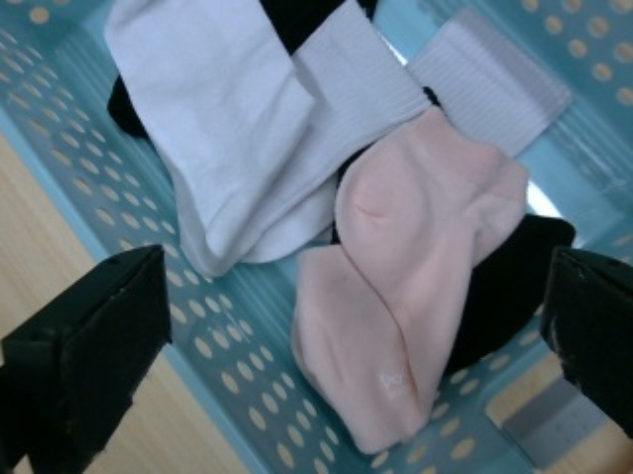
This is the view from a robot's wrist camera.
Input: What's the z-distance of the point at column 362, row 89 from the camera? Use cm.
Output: 19.6 centimeters.
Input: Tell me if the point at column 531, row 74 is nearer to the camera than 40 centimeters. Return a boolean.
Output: True
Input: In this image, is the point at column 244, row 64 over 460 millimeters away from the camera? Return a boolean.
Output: False
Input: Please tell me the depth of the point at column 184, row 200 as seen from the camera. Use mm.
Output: 201 millimeters.
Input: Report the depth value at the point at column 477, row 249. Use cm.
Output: 18.4 centimeters.
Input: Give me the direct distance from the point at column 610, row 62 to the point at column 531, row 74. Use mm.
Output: 32 millimeters.
